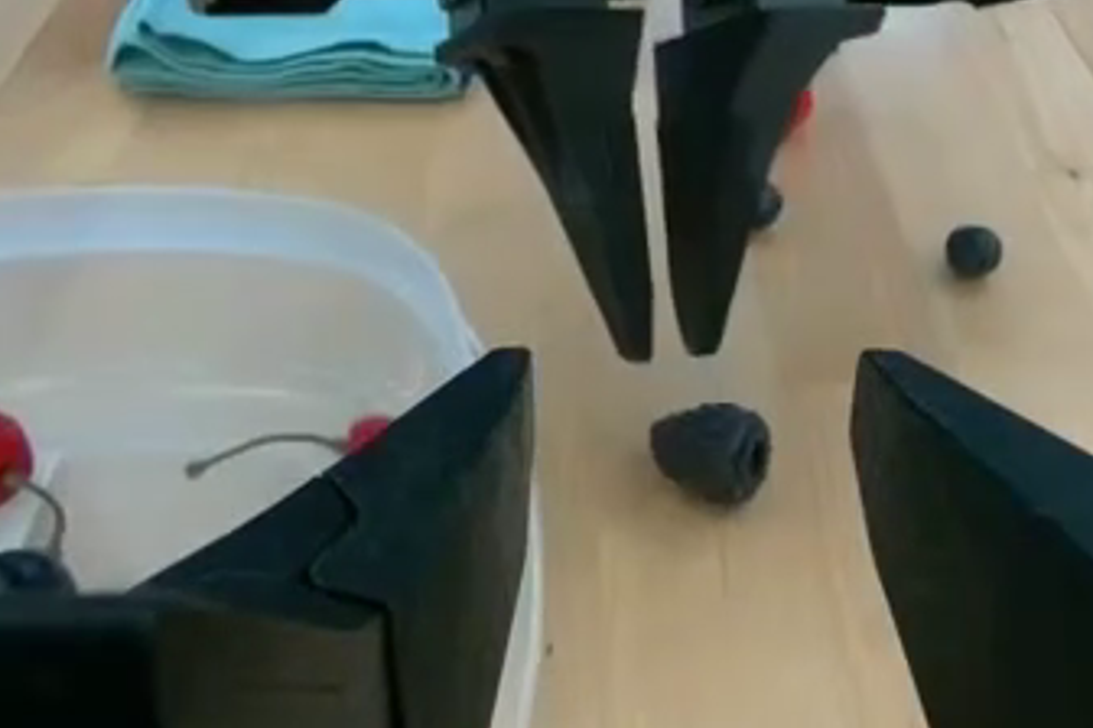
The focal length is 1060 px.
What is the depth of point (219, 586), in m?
0.061
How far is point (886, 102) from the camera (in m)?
0.361
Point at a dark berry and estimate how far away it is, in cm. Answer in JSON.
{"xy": [707, 437], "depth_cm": 23.4}
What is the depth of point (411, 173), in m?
0.320
